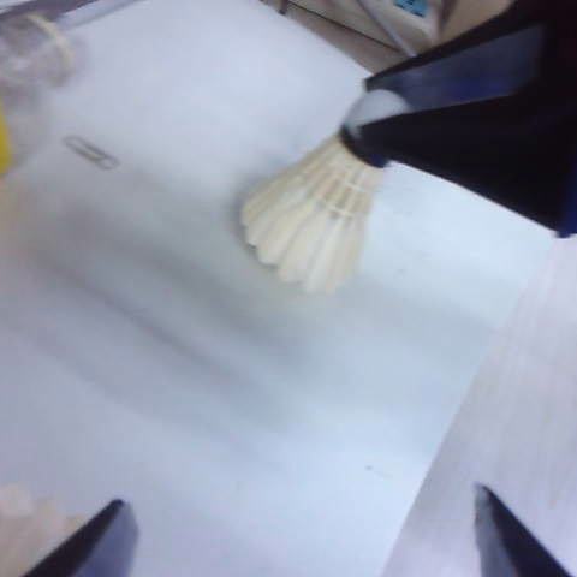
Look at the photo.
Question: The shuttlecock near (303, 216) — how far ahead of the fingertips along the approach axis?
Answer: approx. 17.2 cm

